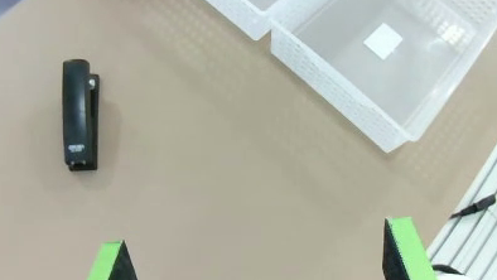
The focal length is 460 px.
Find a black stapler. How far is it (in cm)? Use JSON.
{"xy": [82, 85], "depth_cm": 47.9}
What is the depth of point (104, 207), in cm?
48.0
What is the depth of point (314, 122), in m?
0.534
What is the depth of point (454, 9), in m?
0.613
